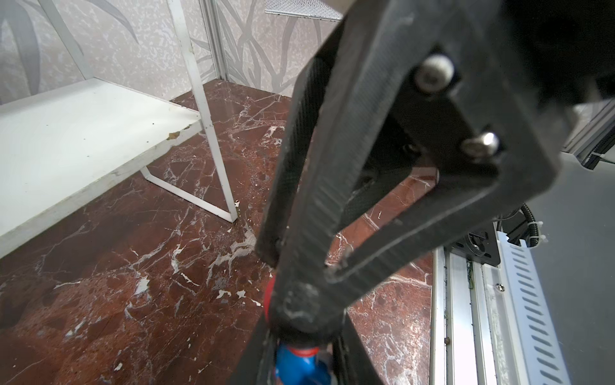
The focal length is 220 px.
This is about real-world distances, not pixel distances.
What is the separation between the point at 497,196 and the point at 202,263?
0.316 meters

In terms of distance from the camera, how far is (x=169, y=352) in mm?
226

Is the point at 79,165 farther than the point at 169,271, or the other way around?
the point at 169,271

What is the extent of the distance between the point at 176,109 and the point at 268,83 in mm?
580

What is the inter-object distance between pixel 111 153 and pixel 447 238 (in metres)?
0.237

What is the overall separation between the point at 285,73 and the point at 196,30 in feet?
0.973

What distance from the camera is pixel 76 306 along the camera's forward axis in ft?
0.822

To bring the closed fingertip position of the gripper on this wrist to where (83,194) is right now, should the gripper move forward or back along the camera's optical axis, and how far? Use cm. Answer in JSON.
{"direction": "forward", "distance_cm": 5.9}

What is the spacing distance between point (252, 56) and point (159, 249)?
0.643 metres

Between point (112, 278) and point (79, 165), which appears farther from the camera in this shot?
point (112, 278)

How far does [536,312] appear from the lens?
26.4 centimetres

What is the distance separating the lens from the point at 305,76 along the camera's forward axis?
0.286 ft

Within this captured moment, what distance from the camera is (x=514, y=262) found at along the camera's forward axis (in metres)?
0.307

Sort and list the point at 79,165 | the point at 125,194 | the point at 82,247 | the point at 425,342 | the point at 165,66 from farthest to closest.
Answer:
the point at 165,66
the point at 125,194
the point at 82,247
the point at 425,342
the point at 79,165

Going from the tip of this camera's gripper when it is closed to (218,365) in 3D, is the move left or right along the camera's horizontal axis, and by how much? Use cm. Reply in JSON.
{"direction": "left", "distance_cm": 8.8}

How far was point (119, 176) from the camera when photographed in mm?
171

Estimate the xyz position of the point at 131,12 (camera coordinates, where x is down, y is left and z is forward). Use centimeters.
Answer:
(-39.9, 41.7, 51.3)

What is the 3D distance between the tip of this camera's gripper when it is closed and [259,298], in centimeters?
19.3

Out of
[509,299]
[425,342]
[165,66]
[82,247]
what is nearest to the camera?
[425,342]

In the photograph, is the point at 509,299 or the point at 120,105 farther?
the point at 509,299

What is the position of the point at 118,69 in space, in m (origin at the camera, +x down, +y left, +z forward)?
(-0.276, 0.454, 0.520)

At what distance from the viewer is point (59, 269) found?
279 millimetres

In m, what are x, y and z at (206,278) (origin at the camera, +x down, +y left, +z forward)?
(0.105, 0.130, 0.279)

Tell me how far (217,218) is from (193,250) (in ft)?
0.185

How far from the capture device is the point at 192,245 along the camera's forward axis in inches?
12.20

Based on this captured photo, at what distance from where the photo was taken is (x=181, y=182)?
1.294 ft

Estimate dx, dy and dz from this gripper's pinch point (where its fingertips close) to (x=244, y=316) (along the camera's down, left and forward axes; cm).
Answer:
(8.5, 7.1, 15.6)
